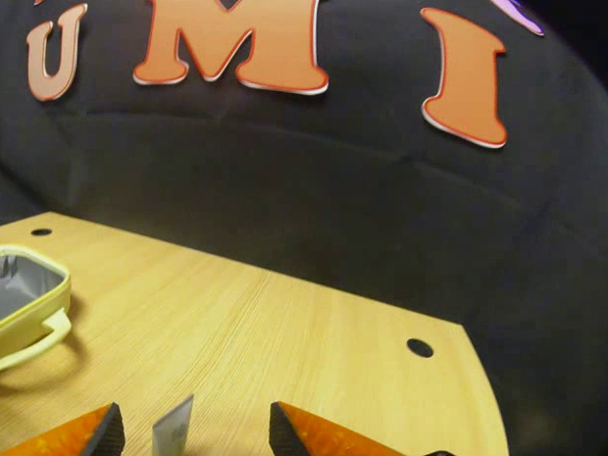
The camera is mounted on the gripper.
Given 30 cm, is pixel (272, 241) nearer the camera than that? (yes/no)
No.
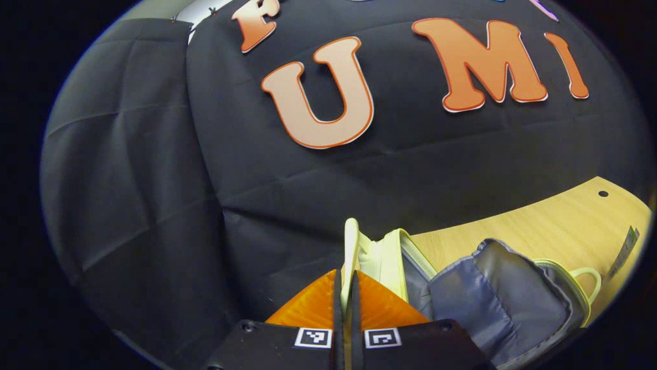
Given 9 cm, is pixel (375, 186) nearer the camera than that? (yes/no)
No.
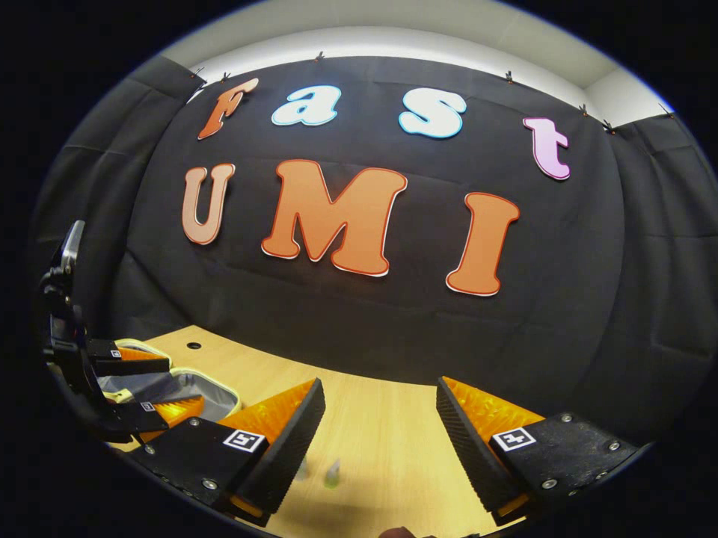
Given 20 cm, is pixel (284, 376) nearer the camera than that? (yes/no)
No.
